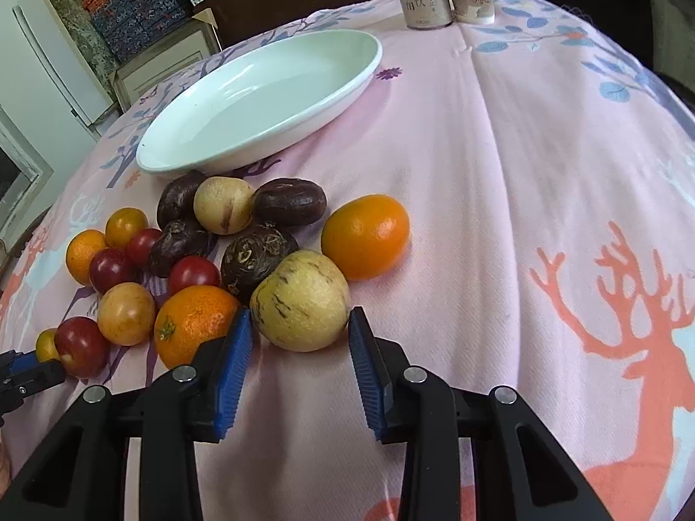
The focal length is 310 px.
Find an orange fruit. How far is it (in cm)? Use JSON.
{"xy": [365, 236], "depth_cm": 12.1}
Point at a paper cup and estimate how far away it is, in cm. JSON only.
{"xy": [468, 4], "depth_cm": 25.1}
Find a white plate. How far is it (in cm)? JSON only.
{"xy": [269, 97], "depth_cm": 29.6}
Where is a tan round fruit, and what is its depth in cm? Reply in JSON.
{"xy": [127, 311], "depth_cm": 15.8}
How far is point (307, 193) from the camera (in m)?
0.158
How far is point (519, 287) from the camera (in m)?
0.105
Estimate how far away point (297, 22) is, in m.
0.484
